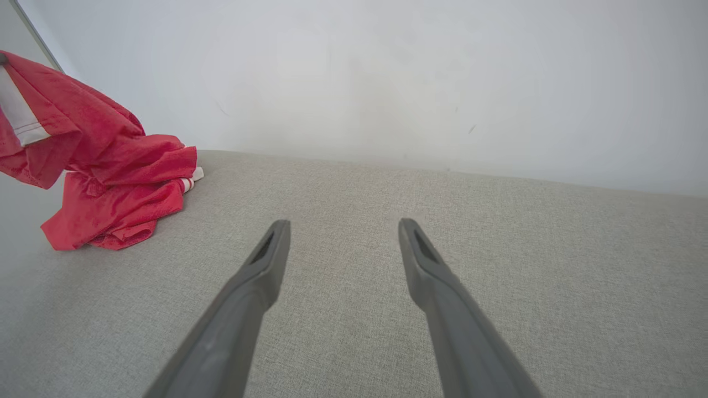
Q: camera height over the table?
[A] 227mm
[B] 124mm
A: A
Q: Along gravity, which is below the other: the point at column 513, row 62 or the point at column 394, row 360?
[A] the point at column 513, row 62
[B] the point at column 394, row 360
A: B
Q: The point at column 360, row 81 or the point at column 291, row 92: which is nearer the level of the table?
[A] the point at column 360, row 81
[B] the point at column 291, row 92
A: B
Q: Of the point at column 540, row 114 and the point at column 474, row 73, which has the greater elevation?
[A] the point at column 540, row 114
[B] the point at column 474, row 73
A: B
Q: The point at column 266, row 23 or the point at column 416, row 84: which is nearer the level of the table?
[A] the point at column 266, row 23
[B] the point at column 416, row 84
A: B
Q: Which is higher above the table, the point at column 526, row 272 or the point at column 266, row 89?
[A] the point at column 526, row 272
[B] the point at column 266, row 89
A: B
